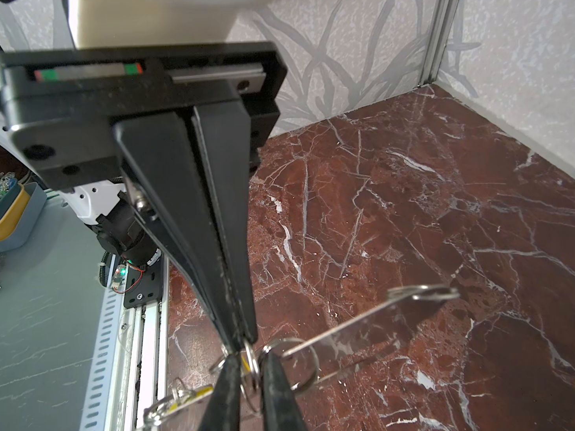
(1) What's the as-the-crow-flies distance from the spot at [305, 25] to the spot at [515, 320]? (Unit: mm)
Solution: 625 mm
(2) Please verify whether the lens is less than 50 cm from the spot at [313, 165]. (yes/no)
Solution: No
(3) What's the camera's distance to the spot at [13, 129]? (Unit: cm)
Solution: 6.1 cm
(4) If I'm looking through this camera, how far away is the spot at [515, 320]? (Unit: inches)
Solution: 15.3 in
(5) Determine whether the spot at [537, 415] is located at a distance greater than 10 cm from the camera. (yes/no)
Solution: Yes
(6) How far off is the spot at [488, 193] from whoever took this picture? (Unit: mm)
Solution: 510 mm
